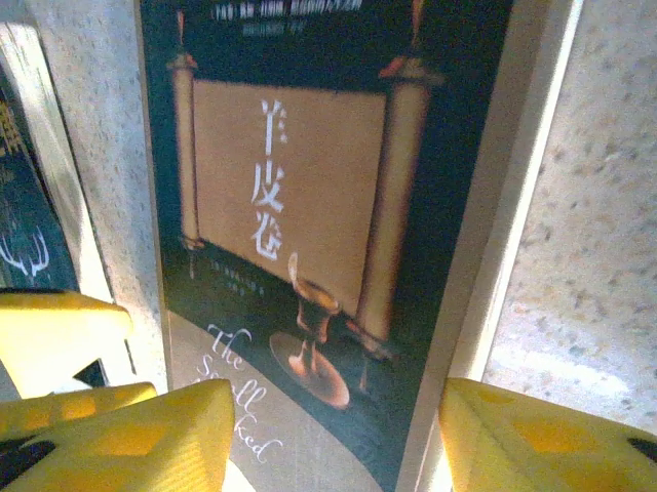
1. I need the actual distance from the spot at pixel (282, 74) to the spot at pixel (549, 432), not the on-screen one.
4.2 inches
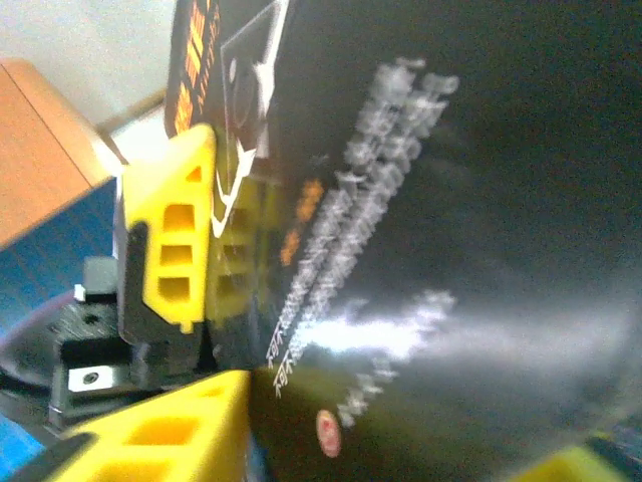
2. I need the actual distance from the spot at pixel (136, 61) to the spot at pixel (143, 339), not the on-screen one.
88.7 inches
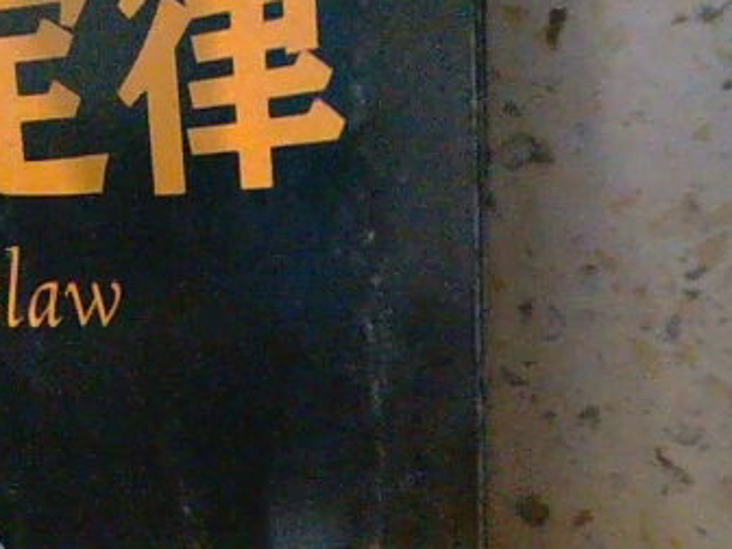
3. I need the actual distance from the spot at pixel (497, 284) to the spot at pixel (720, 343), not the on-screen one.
0.9 inches
